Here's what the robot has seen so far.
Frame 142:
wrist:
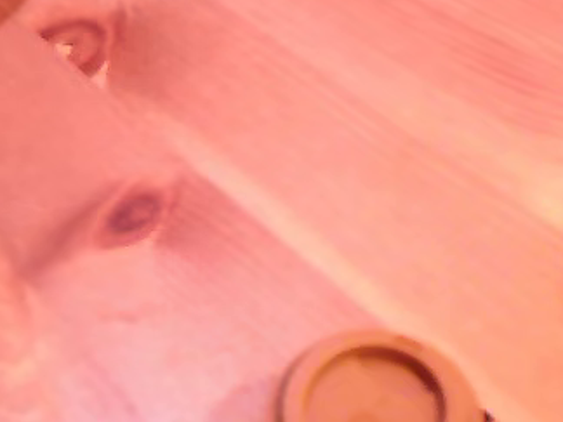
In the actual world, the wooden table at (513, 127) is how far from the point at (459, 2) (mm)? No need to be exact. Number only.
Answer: 54
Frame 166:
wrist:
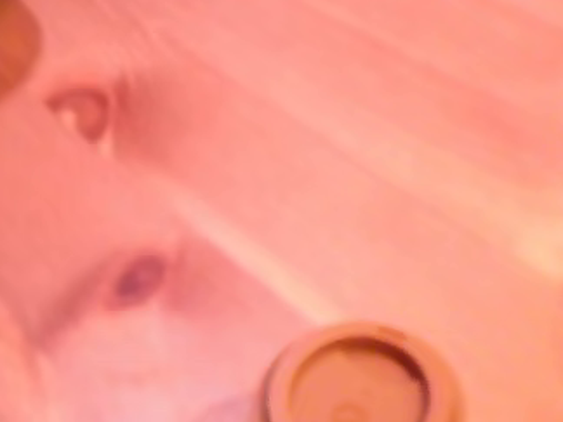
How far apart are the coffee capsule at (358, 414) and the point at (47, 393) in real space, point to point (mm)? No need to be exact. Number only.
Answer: 84
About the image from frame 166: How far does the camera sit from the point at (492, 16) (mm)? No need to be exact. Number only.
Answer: 245
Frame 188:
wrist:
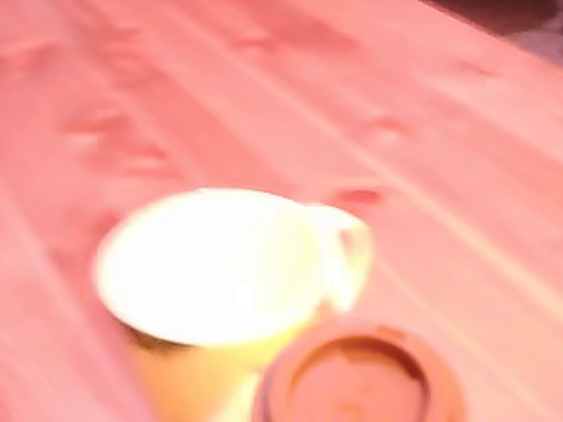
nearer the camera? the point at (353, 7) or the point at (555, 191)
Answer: point at (555, 191)
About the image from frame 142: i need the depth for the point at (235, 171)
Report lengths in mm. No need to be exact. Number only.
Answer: 179
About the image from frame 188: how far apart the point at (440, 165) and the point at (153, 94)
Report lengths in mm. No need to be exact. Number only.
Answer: 210
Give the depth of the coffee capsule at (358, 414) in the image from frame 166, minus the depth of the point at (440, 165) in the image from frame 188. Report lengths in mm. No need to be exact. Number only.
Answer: -358
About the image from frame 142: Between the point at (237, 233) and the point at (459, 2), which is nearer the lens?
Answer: point at (237, 233)
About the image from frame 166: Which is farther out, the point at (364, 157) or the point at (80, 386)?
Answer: point at (364, 157)
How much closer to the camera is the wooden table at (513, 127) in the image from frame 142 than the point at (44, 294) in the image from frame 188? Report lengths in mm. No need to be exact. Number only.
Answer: 201
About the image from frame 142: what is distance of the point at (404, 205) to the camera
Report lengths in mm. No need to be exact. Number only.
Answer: 170
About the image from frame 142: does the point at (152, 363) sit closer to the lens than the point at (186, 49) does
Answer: Yes
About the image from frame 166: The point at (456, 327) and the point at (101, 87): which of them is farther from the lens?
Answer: point at (101, 87)
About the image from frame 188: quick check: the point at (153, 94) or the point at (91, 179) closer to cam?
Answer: point at (91, 179)
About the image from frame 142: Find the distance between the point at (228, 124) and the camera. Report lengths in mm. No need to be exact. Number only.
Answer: 191
